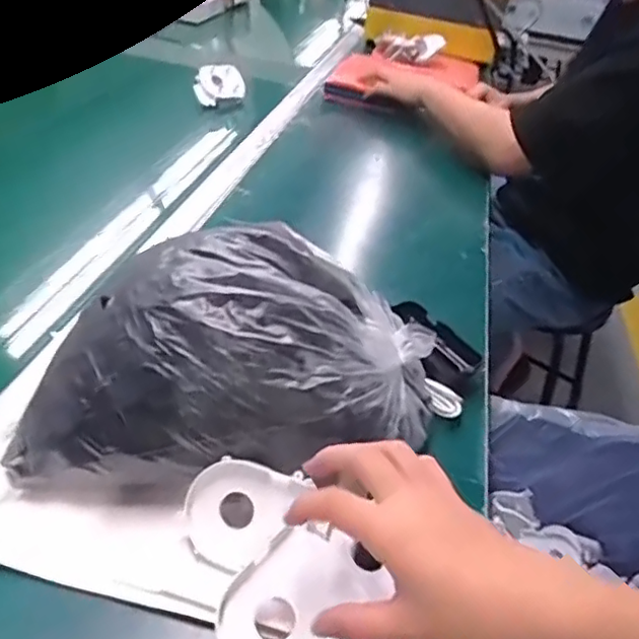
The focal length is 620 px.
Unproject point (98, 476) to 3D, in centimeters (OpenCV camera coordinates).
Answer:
(-14.5, 10.3, 40.7)

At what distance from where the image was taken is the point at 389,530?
0.301 m

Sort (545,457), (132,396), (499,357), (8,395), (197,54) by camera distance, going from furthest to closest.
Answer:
(197,54) → (499,357) → (545,457) → (8,395) → (132,396)

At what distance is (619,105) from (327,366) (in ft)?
3.041

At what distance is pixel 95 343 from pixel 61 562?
13.9cm

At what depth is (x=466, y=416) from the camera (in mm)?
527

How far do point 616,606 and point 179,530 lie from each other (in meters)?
0.260

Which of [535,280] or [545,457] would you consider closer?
[545,457]

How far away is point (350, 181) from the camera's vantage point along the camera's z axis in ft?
3.915

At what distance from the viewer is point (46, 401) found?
40.2 centimetres

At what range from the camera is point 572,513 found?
2.884ft

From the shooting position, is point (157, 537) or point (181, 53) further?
point (181, 53)

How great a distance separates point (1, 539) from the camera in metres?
0.394

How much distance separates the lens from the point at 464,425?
0.524 meters

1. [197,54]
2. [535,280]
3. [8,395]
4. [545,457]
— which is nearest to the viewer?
[8,395]

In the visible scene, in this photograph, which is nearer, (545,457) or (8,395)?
(8,395)

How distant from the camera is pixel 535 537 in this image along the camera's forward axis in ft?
2.712

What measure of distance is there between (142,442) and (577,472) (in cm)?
63.9

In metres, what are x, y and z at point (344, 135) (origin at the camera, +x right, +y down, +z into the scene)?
(0.046, -0.343, 1.158)

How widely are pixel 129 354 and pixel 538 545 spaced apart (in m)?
0.652

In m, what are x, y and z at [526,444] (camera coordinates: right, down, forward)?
(0.276, 0.167, 0.821)

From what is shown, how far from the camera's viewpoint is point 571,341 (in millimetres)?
1344

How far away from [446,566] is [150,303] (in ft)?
0.812
